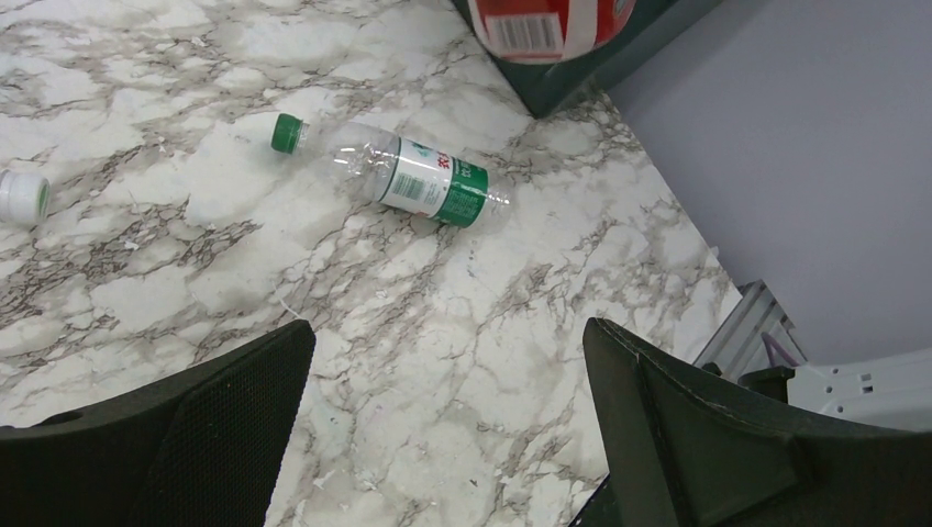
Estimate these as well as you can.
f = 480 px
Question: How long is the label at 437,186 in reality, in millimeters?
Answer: 87mm

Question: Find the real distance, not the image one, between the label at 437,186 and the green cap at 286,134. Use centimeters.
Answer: 13.4cm

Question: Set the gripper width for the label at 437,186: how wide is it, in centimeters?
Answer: 6.0cm

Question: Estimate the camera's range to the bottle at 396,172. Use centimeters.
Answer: 41.6cm

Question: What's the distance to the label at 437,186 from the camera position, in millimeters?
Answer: 431mm

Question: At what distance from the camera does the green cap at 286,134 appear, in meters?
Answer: 0.394m

